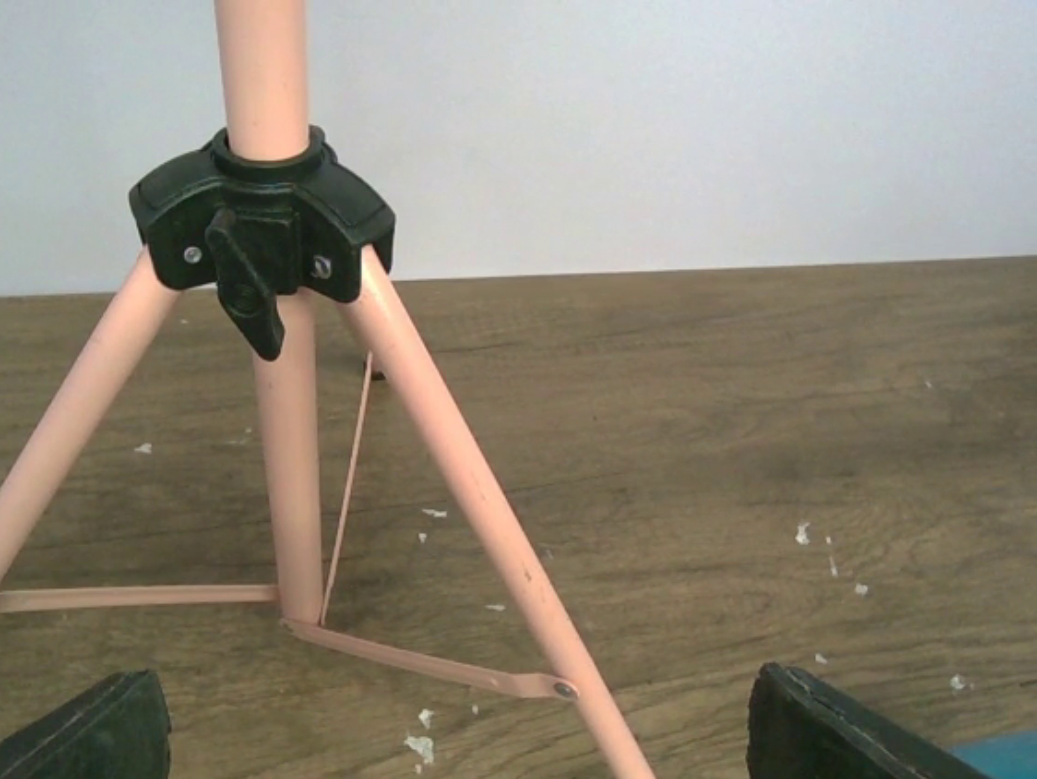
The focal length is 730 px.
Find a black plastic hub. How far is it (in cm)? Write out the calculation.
Position in the image: (244, 226)
Opposite edges: (190, 287), (338, 163)
Size in pixels = sqrt((338 - 190)^2 + (287 - 163)^2) = 193 px
Real size: about 4.8 cm
Depth = focal length * real size / size in pixels = 730 * 4.8 / 193 = 18.2 cm
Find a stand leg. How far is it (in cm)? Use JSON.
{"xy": [137, 312], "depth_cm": 17.8}
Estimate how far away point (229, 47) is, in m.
0.151
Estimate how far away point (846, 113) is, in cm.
57.6
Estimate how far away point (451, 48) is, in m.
0.476
